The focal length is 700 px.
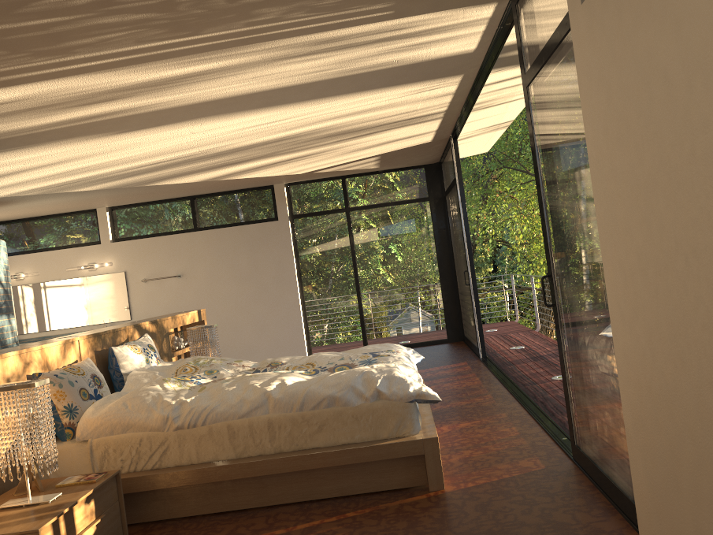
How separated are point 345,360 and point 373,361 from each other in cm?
28

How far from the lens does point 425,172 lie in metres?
9.59

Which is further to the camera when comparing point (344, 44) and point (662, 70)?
point (344, 44)

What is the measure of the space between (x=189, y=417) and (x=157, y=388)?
38cm

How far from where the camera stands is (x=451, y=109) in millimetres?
6162

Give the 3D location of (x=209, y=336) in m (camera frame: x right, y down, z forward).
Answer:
(-1.26, 0.60, 6.07)

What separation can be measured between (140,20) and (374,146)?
4.32 m

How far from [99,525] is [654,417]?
8.02 feet

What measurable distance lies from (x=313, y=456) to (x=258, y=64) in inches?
79.4

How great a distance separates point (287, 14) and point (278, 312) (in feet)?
22.3

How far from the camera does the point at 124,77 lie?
326cm

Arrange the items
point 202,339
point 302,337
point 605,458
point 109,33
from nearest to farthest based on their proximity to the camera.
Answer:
1. point 109,33
2. point 605,458
3. point 202,339
4. point 302,337

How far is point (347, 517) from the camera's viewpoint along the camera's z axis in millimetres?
3316

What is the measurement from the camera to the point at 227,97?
3988mm

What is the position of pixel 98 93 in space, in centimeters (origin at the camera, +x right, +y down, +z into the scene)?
(-122, -83, 337)

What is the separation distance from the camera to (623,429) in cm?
270

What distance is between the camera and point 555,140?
3.16 m

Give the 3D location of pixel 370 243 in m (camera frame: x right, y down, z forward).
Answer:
(0.20, -0.33, 9.63)

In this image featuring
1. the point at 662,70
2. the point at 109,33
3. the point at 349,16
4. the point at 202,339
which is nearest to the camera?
the point at 662,70

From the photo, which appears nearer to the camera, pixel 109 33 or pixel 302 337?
pixel 109 33

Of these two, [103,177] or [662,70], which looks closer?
[662,70]

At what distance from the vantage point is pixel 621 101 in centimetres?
215

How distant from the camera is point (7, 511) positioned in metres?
3.00
